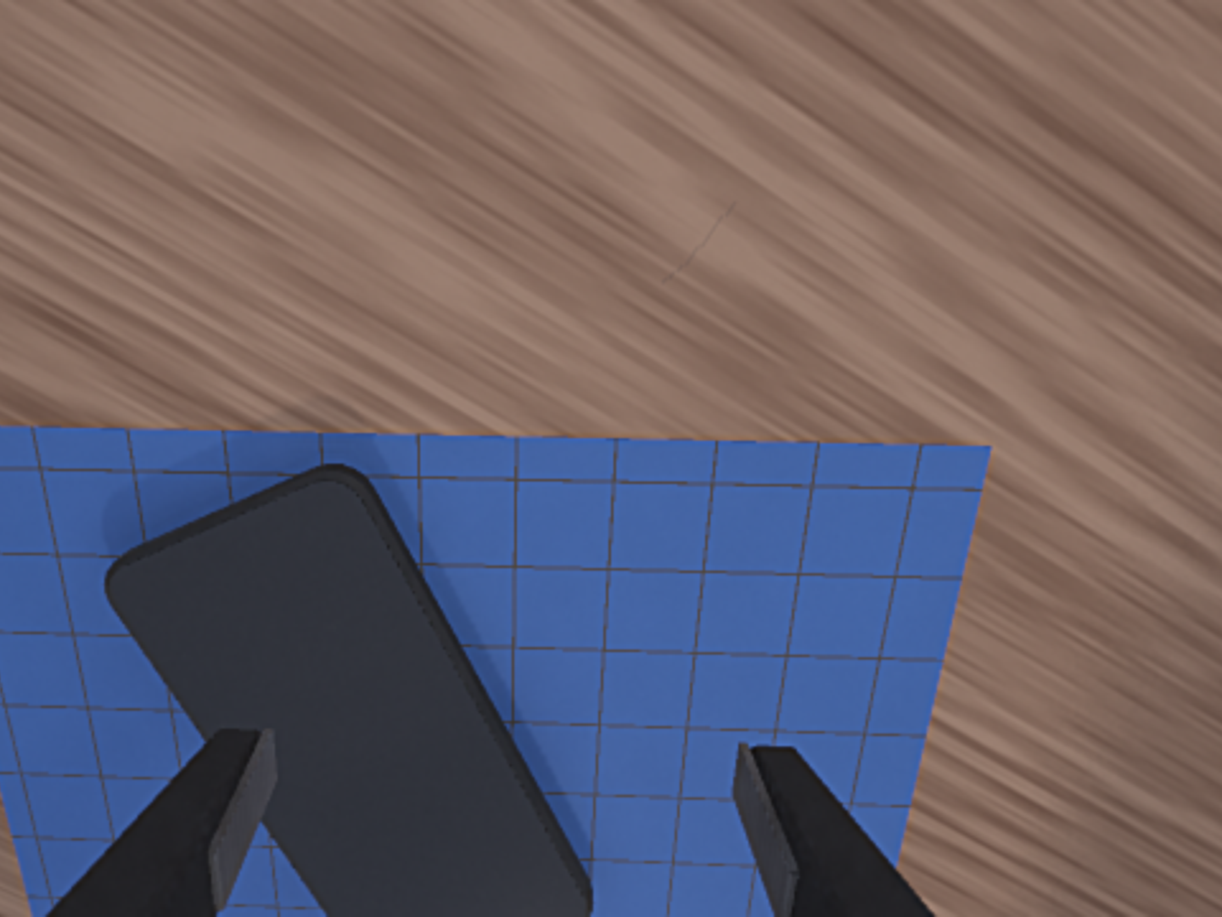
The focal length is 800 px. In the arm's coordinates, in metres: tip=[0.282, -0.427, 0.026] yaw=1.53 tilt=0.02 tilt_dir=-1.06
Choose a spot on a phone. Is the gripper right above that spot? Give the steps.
Phone: pixel (350, 704)
Spot straight below the gripper: (515, 545)
Offset right in the image: about -0.042 m
Offset up in the image: about -0.043 m
Image right, in the arm's axes = (cos(yaw), sin(yaw)) = (cos(1.53), sin(1.53)) = (0.041, 0.999)
Image up, in the arm's axes = (-sin(yaw), cos(yaw)) = (-0.999, 0.041)
Move = offset right * image right + offset up * image up = -0.042 * (0.041, 0.999) + (-0.043) * (-0.999, 0.041) = (0.041, -0.044) m
New position = tip + move = (0.282, -0.427) + (0.041, -0.044) = (0.323, -0.471) m
Length of the move = sqrt(0.041^2 + (-0.044)^2) = 0.060 m
Lined up (within 0.02 m)? 0.060 >= 0.02, so no
